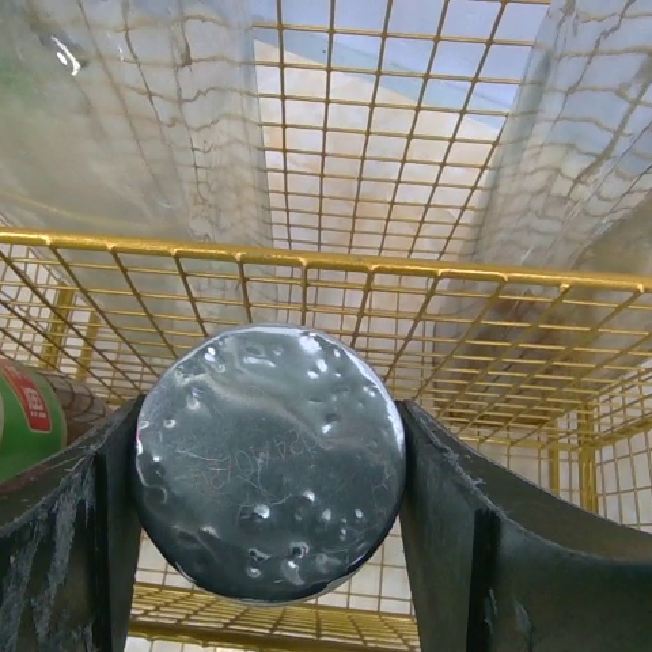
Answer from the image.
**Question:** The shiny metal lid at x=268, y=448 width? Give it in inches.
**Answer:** 2.0 in

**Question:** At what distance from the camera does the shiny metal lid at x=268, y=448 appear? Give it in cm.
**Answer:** 11.3 cm

